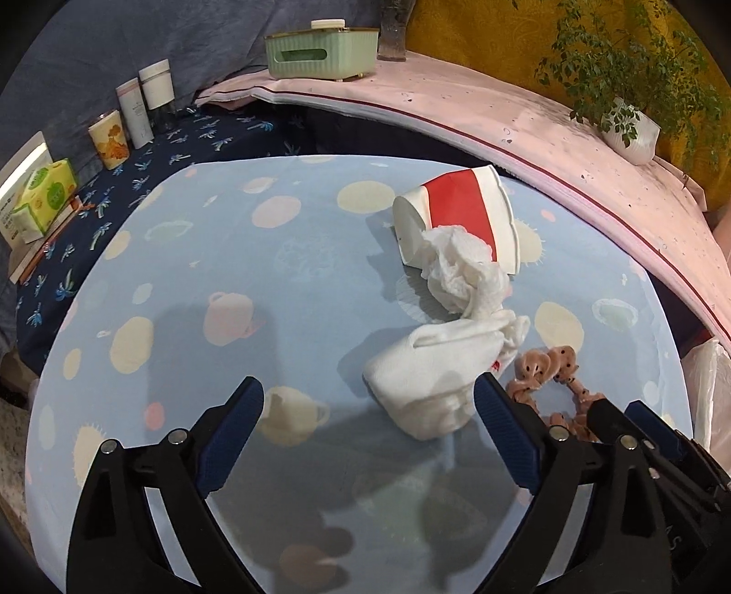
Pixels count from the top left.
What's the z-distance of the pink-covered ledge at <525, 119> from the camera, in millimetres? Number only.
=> 364
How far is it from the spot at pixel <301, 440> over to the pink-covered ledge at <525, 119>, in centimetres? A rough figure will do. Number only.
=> 55
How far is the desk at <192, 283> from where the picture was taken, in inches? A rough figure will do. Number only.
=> 8
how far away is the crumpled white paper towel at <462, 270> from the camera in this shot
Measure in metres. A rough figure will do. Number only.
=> 0.14
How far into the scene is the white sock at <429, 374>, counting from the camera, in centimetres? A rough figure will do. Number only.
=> 13
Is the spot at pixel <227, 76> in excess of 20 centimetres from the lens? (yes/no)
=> yes
